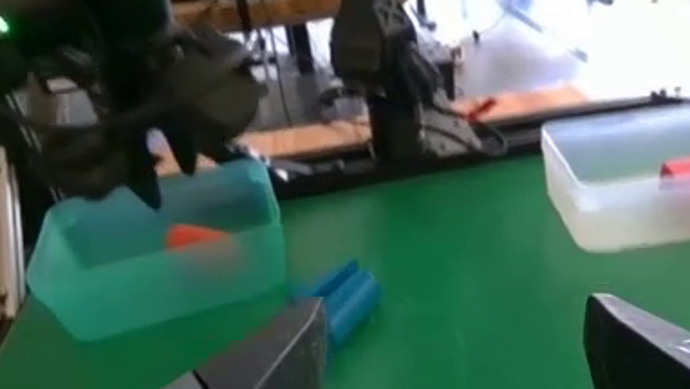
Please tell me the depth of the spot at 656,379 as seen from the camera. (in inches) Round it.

around 3 in

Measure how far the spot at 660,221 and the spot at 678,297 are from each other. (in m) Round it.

around 0.07 m

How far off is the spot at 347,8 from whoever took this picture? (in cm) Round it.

around 55 cm

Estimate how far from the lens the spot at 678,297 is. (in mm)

around 401 mm

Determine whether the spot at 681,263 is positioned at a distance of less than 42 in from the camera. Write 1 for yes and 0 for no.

1

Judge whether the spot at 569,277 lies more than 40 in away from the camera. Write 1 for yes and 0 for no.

0

